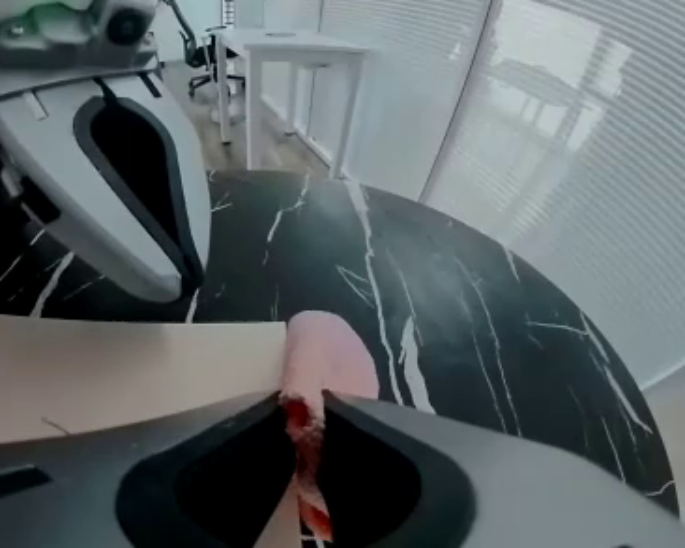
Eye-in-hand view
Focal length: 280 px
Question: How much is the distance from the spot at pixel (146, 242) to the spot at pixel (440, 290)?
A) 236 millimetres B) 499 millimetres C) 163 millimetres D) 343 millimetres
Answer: A

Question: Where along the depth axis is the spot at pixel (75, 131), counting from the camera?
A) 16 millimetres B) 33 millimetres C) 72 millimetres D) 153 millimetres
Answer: C

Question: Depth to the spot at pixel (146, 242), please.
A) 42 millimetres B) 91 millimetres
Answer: B

